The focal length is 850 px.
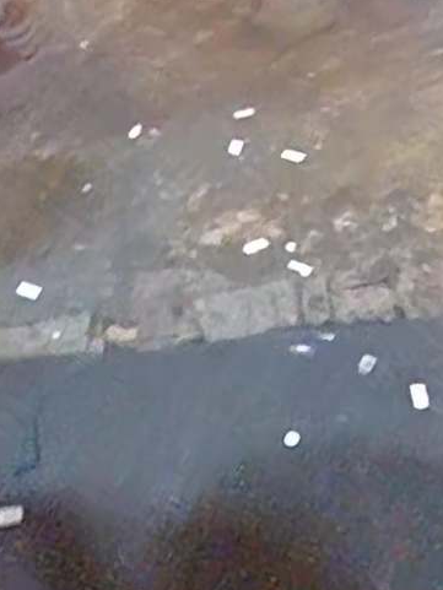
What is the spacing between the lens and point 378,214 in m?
0.880

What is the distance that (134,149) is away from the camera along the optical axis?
0.992 meters

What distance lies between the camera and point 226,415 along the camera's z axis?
0.734m

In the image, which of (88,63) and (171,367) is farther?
(88,63)

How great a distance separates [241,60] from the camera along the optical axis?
1106 mm

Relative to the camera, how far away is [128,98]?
1.054 m

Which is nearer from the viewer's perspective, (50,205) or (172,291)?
(172,291)

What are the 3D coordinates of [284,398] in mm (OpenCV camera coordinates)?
(54, 89, 737)

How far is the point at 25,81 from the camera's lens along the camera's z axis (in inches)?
41.99

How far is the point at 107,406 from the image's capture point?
2.459 feet

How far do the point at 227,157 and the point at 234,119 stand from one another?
0.066 meters

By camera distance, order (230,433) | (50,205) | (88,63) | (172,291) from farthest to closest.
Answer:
1. (88,63)
2. (50,205)
3. (172,291)
4. (230,433)

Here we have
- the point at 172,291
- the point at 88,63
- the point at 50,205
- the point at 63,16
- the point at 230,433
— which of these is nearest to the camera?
the point at 230,433

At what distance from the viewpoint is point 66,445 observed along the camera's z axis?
72.7 cm

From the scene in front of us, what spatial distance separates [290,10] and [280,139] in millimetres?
371

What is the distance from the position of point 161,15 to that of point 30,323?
544 mm

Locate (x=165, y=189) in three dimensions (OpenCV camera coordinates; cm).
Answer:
(-6.3, -11.8, 94.5)

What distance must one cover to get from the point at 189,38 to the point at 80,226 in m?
0.366

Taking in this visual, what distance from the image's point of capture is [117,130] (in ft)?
3.407

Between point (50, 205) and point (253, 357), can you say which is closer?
point (253, 357)

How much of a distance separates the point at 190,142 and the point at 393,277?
0.303m

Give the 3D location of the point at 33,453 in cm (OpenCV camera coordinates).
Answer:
(-15.9, 13.4, 72.2)

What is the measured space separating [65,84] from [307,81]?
30.7 cm
